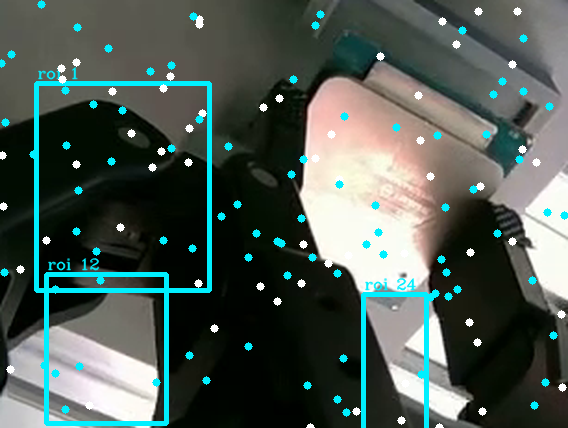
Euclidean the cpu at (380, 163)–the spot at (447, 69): 1.1 inches.
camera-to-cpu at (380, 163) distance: 5.7 inches.
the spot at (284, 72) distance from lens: 6.7 inches.
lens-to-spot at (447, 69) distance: 6.1 inches.
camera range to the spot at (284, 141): 5.0 inches.
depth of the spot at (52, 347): 9.2 inches.
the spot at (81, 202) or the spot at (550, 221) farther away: The spot at (550, 221).
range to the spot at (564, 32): 6.2 inches.
